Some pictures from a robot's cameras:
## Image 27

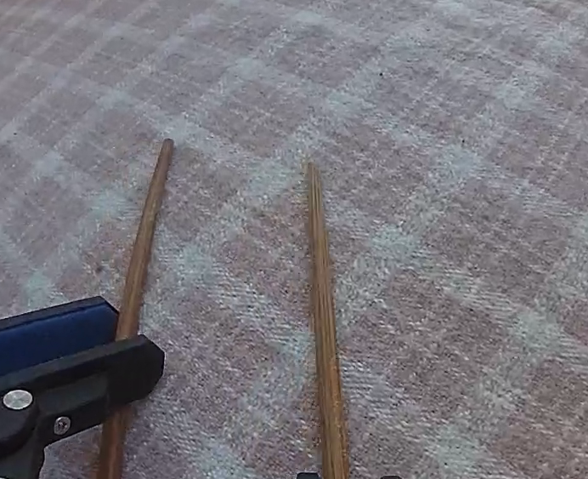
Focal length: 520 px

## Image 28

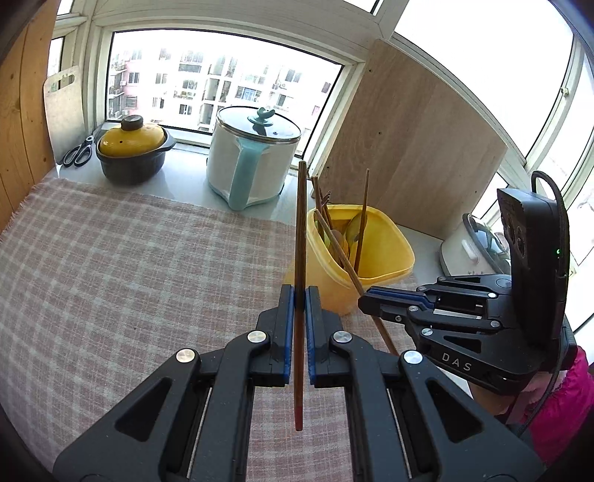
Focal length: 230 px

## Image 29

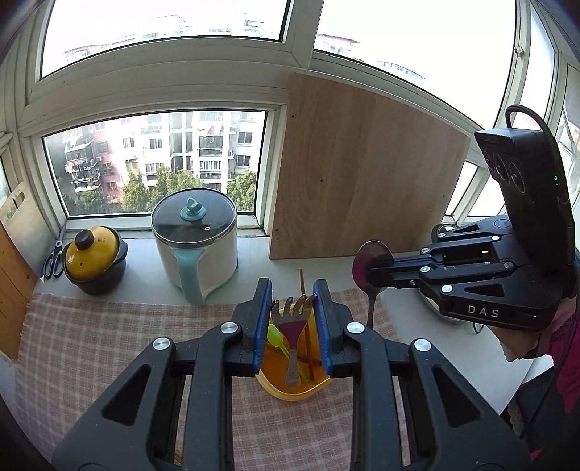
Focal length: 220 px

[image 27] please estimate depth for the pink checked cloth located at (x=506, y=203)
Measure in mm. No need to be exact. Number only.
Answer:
152
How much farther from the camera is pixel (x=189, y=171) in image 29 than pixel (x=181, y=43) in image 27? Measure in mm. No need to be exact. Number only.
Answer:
265
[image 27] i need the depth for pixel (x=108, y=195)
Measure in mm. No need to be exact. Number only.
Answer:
190
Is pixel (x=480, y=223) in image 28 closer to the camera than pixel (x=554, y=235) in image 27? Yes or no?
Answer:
No
